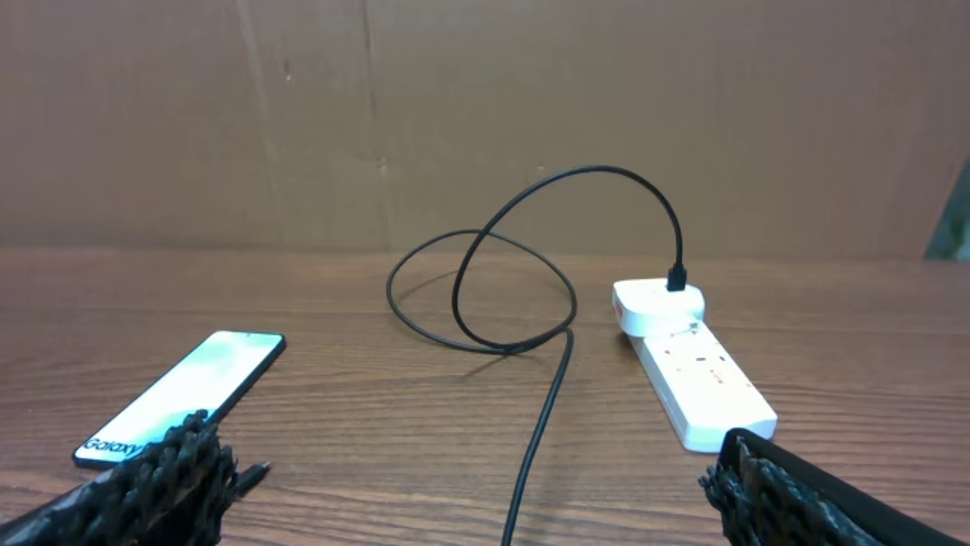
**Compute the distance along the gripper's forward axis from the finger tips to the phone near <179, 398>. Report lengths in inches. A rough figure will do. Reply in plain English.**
The fingertips would draw level with the phone near <179, 398> after a forward move of 9 inches.

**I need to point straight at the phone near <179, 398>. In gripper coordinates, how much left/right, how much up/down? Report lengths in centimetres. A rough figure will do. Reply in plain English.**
To center the phone near <179, 398> on the tool axis, the gripper moves 23 centimetres left and 17 centimetres down.

